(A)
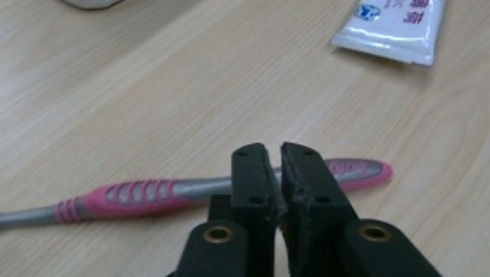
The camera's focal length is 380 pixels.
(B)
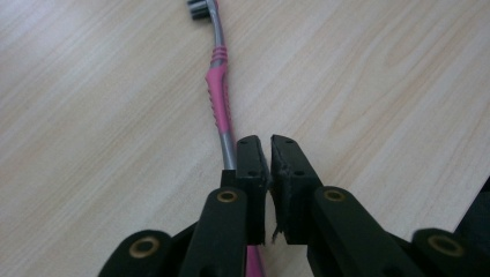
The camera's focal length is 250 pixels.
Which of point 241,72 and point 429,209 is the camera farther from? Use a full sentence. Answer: Of the pair point 241,72 and point 429,209, the one farther out is point 241,72.
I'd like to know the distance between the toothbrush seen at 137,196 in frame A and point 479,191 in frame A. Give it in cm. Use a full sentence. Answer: The distance separating the toothbrush seen at 137,196 in frame A and point 479,191 in frame A is roughly 13.1 cm.
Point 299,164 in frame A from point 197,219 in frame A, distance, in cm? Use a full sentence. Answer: The direct distance between point 299,164 in frame A and point 197,219 in frame A works out to 6.4 cm.
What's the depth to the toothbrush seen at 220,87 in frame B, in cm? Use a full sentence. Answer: The range from the camera to the toothbrush seen at 220,87 in frame B is 13.2 cm.
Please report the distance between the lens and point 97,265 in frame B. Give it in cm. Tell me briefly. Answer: Point 97,265 in frame B sits 11.5 cm from the camera.
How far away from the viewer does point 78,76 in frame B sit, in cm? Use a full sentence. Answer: In camera coordinates, point 78,76 in frame B has a depth of 14.8 cm.
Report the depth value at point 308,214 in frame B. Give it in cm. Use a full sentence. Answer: In camera coordinates, point 308,214 in frame B has a depth of 7.5 cm.
